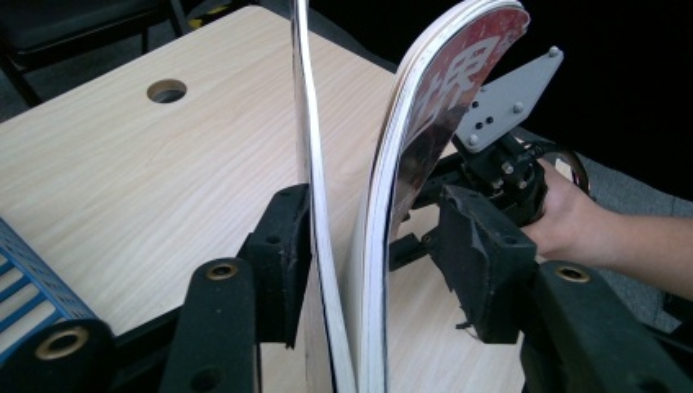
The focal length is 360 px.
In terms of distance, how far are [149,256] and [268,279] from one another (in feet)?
1.02

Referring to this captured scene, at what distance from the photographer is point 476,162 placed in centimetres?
24.3

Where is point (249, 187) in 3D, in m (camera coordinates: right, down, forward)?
(-0.107, -0.010, 0.392)

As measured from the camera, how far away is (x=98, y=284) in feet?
1.03

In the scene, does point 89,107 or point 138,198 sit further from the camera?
point 89,107

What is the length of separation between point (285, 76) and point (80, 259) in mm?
334

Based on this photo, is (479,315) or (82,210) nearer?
(479,315)

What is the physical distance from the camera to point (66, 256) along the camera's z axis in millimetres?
325

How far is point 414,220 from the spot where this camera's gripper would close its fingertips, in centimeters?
28.6

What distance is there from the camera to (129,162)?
0.39m

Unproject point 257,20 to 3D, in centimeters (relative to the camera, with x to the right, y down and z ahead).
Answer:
(-14.7, -29.2, 58.5)

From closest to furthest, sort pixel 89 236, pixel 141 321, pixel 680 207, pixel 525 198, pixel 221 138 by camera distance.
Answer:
pixel 525 198, pixel 141 321, pixel 89 236, pixel 221 138, pixel 680 207

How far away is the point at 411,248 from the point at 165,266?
0.747ft

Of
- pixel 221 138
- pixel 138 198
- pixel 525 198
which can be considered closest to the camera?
pixel 525 198

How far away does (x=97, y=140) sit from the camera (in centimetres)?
40.6

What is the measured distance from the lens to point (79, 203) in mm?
357

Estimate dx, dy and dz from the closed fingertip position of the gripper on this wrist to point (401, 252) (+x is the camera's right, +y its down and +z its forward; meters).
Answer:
(0.033, 0.036, 0.159)

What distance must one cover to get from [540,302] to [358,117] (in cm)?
42.6

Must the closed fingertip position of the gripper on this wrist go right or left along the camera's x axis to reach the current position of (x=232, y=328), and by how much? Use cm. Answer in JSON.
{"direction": "left", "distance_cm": 2.7}

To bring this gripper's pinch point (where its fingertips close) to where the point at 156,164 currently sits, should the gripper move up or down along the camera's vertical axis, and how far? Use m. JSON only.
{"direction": "up", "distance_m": 0.043}

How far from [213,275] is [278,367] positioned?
258mm

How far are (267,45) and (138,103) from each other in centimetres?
21.0

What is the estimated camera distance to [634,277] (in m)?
0.29

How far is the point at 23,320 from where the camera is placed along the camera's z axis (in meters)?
0.29

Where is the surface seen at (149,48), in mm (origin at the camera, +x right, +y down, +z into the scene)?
(-821, -619, 1469)

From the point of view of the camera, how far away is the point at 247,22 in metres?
0.58

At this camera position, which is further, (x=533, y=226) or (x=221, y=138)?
(x=221, y=138)
